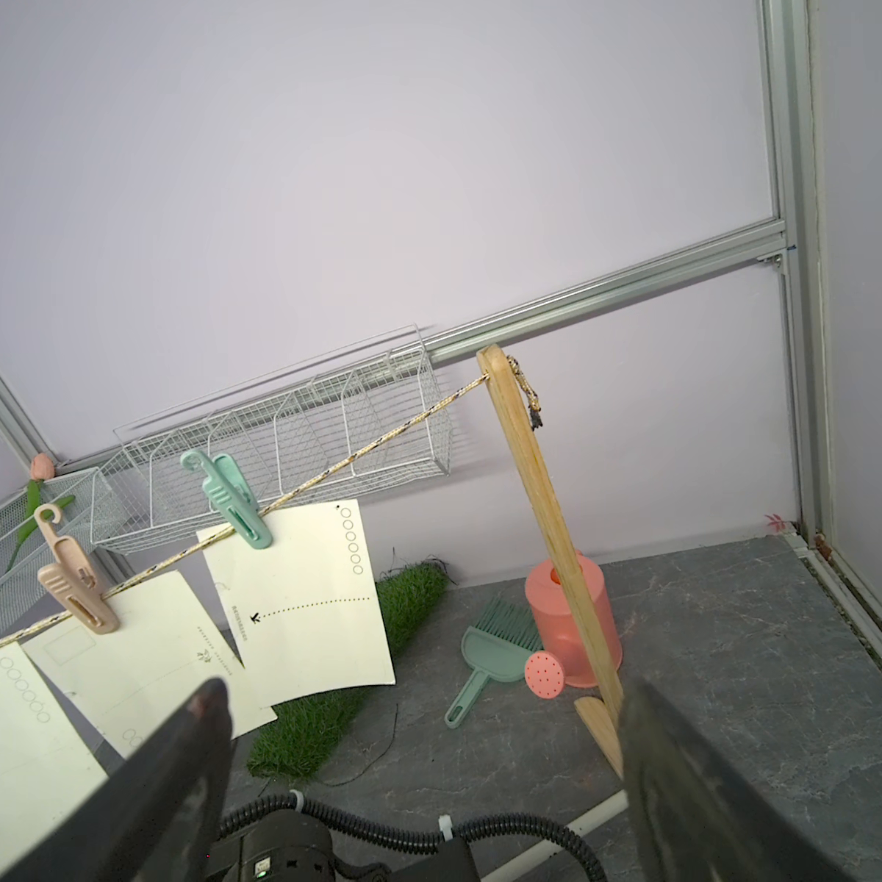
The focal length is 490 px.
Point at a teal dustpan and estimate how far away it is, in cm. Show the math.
Location: (501, 641)
Endpoints: (461, 650), (511, 681)
Apparent size = √((511 − 461)² + (681 − 650)²) = 59 px
True size ≈ 8.3 cm
Distance = focal length × true size / apparent size = 490 × 8.3 / 59 = 68.9 cm
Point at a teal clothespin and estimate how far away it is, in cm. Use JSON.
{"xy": [227, 488], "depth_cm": 28.0}
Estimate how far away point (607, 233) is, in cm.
57.8
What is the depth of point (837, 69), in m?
0.44
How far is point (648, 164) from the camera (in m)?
0.54
